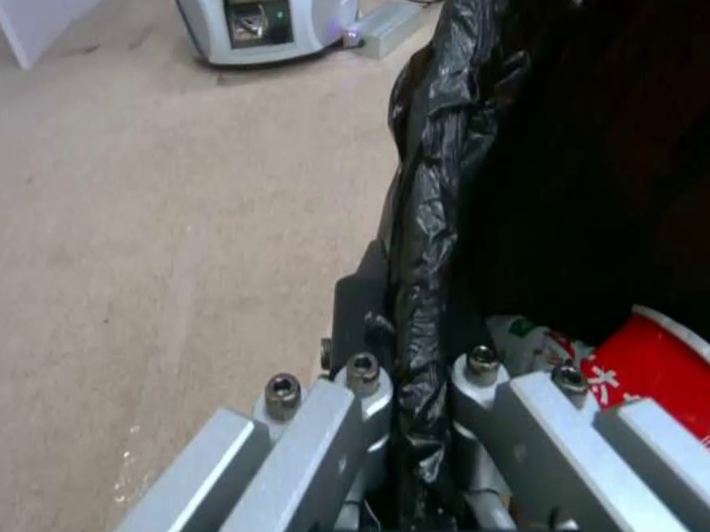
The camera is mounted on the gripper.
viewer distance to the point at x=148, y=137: 879mm
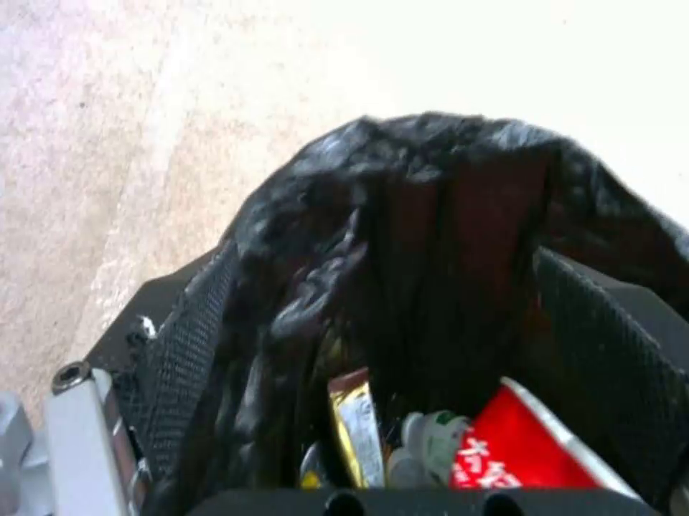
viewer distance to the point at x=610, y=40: 707mm
